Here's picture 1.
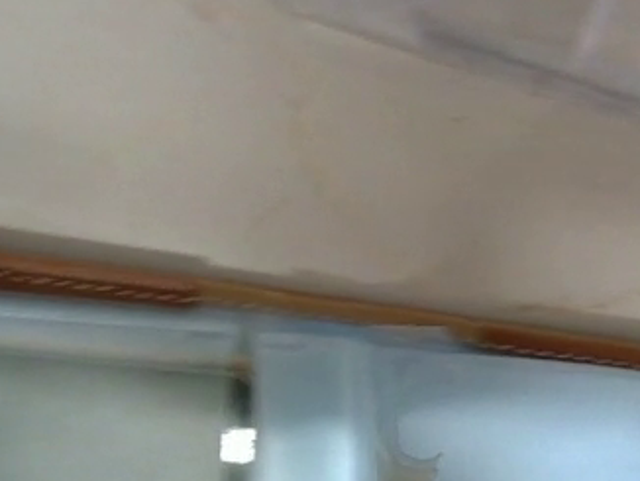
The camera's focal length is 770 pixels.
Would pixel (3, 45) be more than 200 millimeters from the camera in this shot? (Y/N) N
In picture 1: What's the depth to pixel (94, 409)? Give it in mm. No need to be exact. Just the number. 117
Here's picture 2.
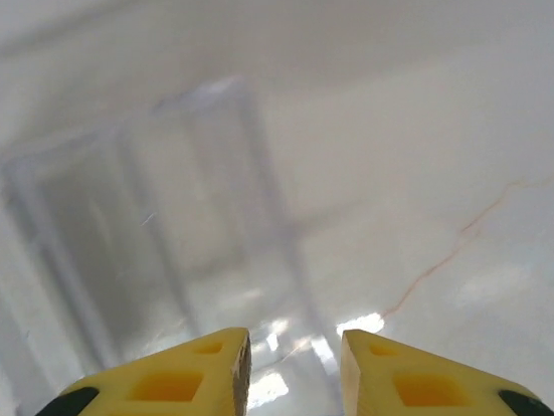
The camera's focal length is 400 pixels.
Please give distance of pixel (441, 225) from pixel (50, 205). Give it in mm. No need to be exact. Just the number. 164
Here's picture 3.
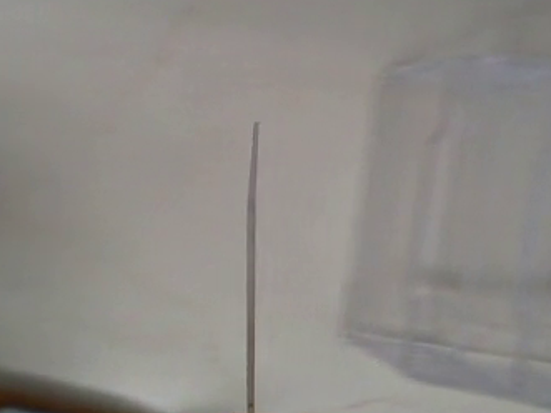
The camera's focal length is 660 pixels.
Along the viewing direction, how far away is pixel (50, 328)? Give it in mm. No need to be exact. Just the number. 261
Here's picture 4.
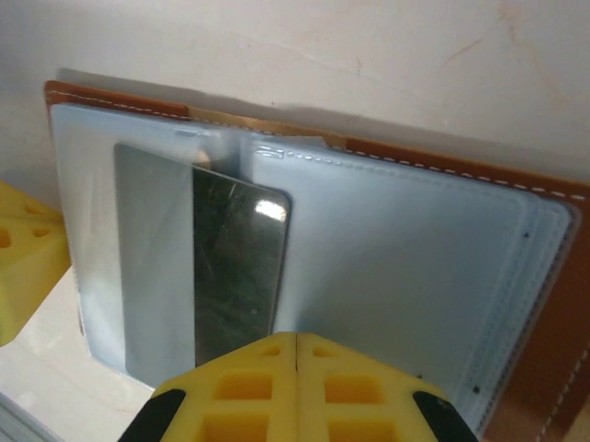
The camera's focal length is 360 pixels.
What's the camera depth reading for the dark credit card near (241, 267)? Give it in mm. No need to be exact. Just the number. 92
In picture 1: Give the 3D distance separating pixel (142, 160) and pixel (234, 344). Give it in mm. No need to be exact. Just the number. 30
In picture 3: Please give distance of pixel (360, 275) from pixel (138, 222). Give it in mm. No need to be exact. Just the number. 89
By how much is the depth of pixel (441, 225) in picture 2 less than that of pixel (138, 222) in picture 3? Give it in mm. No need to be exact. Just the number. 82
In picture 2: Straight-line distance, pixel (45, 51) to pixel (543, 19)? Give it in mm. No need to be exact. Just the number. 197
